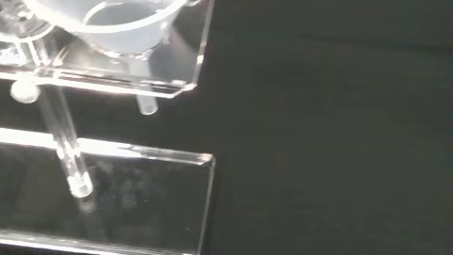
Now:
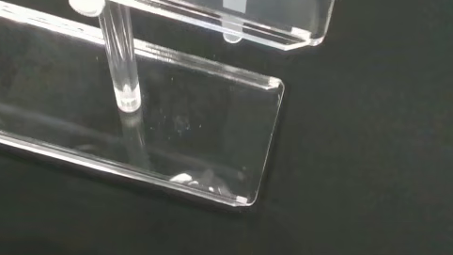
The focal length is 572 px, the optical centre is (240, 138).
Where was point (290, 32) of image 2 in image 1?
[172, 83]
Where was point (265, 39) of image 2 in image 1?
[158, 92]
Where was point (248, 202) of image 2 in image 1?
out of view
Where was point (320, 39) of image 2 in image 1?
[192, 84]
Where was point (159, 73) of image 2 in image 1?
[106, 163]
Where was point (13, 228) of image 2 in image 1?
out of view
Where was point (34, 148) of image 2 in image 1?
[1, 239]
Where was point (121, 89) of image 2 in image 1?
[72, 176]
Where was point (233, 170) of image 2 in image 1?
[178, 233]
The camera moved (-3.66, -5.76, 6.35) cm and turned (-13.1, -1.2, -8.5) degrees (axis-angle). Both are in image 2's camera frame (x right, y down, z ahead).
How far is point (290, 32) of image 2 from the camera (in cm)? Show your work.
In image 1: (172, 83)
Lens distortion: small
Without the rotation = (172, 83) rotated by (13.1, 1.2, 8.5) degrees = (200, -63)
Disparity in y = -63 − 32 = -95 px
Pixels from centre = -63 − 138 = -201 px
Depth = (focal length × move down − pixels from centre × move ahead) / disparity = (572 × (-5.76) − (-201) × 6.35) / (-95) = (-3294.72 − (-1276.35)) / (-95) = -2018.37 / (-95) = 21.2 cm
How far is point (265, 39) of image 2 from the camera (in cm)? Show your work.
In image 1: (158, 92)
Lens distortion: small
Without the rotation = (158, 92) rotated by (13.1, 1.2, 8.5) degrees = (185, -55)
Disparity in y = -55 − 39 = -94 px
Pixels from centre = -55 − 138 = -193 px
Depth = (focal length × move down − pixels from centre × move ahead) / disparity = (572 × (-5.76) − (-193) × 6.35) / (-94) = (-3294.72 − (-1225.55)) / (-94) = -2069.17 / (-94) = 22.0 cm
